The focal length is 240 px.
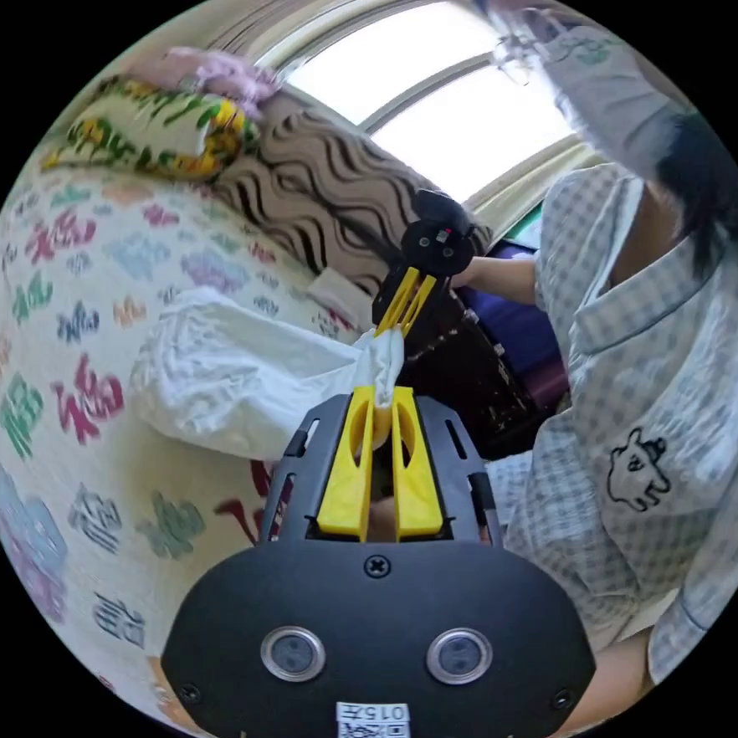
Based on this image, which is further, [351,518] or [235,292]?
[235,292]

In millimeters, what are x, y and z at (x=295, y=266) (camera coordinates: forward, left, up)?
(785, 266, 368)

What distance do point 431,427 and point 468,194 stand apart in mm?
1462

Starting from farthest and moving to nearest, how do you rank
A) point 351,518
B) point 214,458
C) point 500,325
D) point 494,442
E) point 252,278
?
point 494,442 > point 500,325 > point 252,278 > point 214,458 > point 351,518

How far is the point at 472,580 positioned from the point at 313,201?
996 millimetres

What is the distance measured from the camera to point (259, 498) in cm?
28.2

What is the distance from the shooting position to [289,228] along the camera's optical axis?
75.6cm

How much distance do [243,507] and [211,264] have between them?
1.714ft

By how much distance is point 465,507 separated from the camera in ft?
0.20

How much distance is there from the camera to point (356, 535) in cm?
5.8

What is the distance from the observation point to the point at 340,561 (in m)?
0.04

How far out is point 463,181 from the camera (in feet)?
3.28

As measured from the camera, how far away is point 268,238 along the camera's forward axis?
762mm

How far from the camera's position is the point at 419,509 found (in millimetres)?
61

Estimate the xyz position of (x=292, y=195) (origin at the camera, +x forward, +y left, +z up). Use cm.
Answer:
(71.2, 29.1, 64.0)

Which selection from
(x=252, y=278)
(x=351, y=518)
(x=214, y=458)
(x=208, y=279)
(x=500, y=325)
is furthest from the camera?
(x=500, y=325)

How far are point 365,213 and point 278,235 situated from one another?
0.33 meters

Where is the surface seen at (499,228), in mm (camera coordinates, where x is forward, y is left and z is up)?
(809, -547, 611)

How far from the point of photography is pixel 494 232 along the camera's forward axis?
0.81 meters

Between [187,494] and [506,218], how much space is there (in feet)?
4.26

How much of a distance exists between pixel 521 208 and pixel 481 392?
828 mm

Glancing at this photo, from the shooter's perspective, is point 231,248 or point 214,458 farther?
point 231,248

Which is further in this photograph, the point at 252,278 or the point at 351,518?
the point at 252,278
